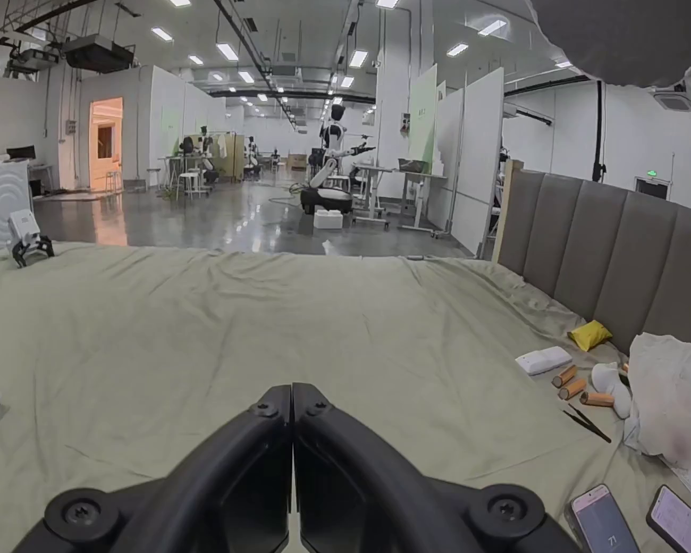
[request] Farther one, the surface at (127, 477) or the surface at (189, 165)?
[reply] the surface at (189, 165)
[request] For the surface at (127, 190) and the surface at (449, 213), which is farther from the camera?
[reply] the surface at (127, 190)
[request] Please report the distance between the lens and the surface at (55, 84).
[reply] 3.64 metres
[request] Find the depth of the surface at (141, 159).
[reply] 5.31 metres
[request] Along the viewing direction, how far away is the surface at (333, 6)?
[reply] 4.92 metres
